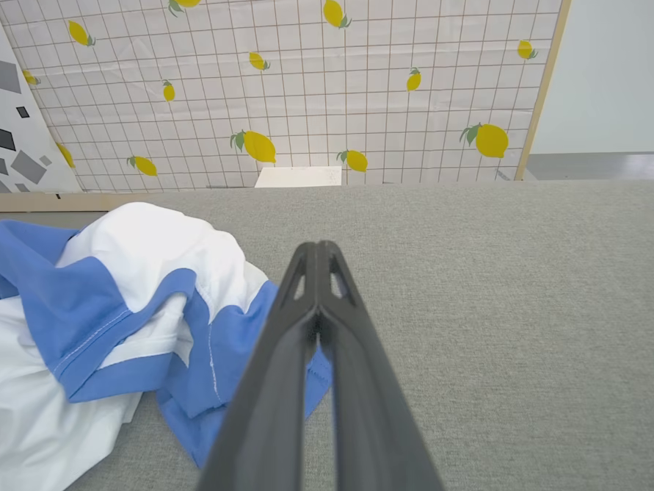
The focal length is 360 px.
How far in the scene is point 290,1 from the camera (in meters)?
0.70

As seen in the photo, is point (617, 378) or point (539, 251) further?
point (539, 251)

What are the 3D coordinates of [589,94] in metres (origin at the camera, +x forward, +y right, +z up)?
(0.957, 0.684, 0.395)

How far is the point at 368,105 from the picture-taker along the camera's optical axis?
2.708 ft

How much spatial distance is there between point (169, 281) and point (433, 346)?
181mm

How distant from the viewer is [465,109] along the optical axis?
2.701ft

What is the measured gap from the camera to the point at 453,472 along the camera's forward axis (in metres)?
0.20

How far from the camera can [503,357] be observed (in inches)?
9.78

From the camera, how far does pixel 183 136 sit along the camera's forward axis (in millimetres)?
883

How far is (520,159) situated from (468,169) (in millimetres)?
118

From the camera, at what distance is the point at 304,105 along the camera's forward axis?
0.83 metres

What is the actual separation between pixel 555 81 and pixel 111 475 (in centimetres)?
115.8

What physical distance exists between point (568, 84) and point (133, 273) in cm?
112.0

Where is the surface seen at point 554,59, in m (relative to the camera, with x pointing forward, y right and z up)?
(0.751, 0.470, 0.386)

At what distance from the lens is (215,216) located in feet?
1.32

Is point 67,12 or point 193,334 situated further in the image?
point 67,12

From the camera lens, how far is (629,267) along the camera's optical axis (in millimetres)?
310

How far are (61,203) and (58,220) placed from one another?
60 mm

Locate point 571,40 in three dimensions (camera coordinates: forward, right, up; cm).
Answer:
(87.2, 59.0, 49.6)

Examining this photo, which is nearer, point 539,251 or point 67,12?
point 539,251

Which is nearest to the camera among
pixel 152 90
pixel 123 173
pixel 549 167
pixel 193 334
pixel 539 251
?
pixel 193 334

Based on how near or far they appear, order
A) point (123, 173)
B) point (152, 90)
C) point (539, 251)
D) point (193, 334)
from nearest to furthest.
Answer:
1. point (193, 334)
2. point (539, 251)
3. point (152, 90)
4. point (123, 173)

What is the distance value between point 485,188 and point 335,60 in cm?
51.0
